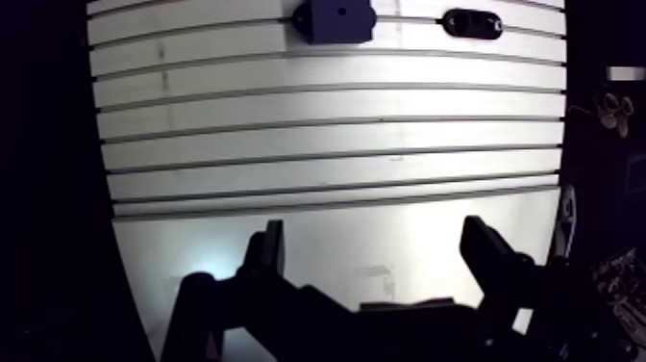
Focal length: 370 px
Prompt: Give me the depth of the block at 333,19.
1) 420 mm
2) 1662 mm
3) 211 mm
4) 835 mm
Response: 1) 420 mm

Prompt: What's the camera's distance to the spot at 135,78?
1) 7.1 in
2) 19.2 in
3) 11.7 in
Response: 2) 19.2 in

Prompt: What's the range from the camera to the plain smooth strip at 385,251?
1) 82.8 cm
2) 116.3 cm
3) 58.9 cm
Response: 3) 58.9 cm

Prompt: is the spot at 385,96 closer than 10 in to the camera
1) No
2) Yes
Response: 1) No

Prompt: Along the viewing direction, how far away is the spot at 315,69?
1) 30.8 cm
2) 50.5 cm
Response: 2) 50.5 cm

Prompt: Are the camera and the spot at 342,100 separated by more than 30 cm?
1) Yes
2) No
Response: 1) Yes

